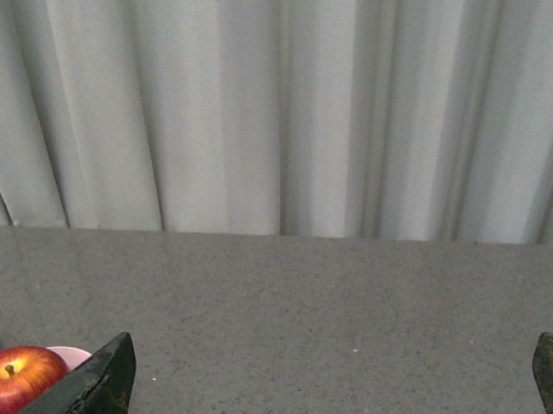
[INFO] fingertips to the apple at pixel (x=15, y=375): 35 cm
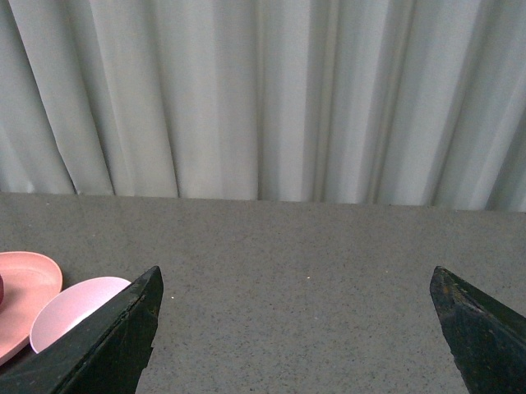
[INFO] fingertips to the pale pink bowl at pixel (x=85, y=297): 43 cm
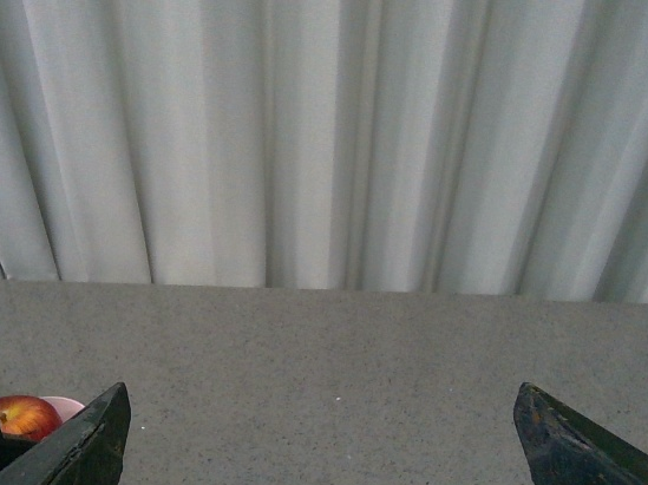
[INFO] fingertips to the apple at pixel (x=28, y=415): 35 cm
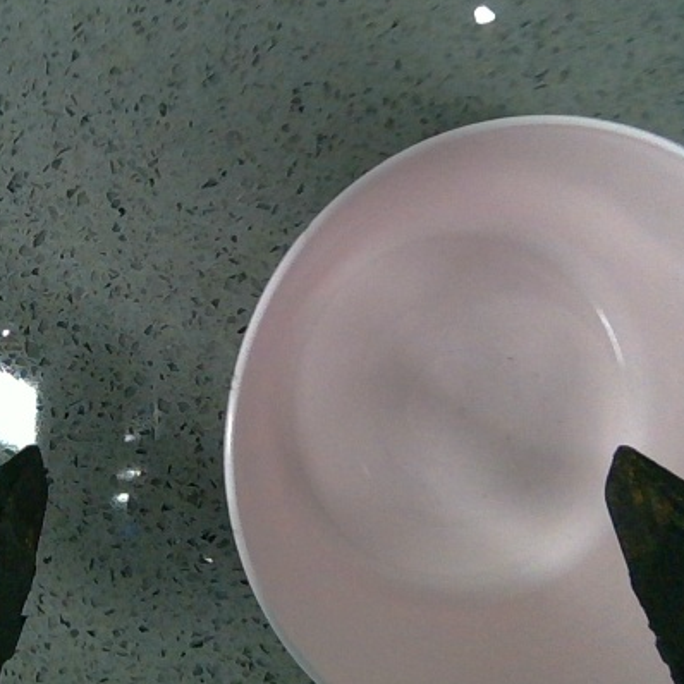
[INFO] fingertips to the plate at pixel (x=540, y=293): 9 cm
